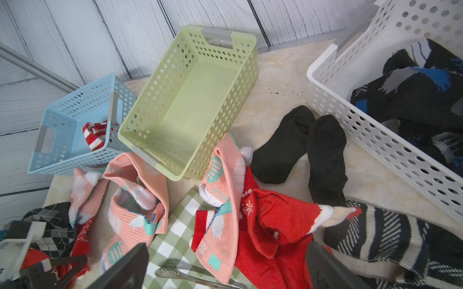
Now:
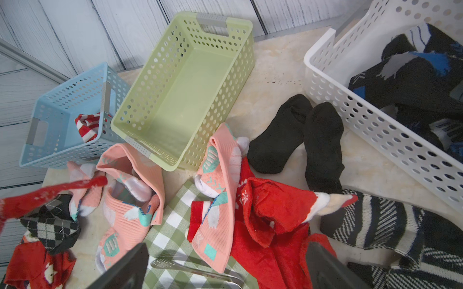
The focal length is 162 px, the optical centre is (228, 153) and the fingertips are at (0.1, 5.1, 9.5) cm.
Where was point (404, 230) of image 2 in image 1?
[409, 243]
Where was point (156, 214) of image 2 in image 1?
[161, 223]
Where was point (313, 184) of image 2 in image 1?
[317, 195]
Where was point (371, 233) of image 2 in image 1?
[375, 245]
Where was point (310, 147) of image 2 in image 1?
[313, 159]
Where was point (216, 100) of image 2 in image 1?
[221, 111]
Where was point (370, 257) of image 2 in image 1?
[374, 270]
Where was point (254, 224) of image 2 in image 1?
[258, 234]
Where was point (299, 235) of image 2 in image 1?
[303, 247]
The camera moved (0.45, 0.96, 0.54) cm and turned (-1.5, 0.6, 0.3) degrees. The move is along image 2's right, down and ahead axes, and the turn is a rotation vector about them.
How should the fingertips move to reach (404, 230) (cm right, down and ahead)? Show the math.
In image 1: (409, 243)
Lens distortion: small
With the camera's turn undone = (409, 243) rotated by (1.5, -0.6, -0.3) degrees = (403, 236)
Disparity in y = 236 - 230 = 6 px, too small to triangulate
Estimated depth: about 21.5 cm
Right of the camera: about 23.5 cm
Down from the camera: about 9.5 cm
From the fingertips = (right, down, depth) - fingertips = (23.5, 9.5, 21.5) - (0.1, 5.1, 9.5) = (23.4, 4.4, 12.0) cm
Between the fingers? no
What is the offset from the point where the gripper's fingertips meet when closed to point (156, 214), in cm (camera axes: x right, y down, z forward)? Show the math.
In image 1: (161, 223)
Lens distortion: small
With the camera's turn undone = (161, 223) rotated by (1.5, -0.6, -0.3) degrees = (160, 219)
Disparity in y = 219 - 214 = 5 px, too small to triangulate
Estimated depth: about 29.6 cm
Right of the camera: about -13.1 cm
Down from the camera: about 10.4 cm
From the fingertips = (right, down, depth) - fingertips = (-13.1, 10.4, 29.6) - (0.1, 5.1, 9.5) = (-13.2, 5.3, 20.1) cm
Between the fingers? no
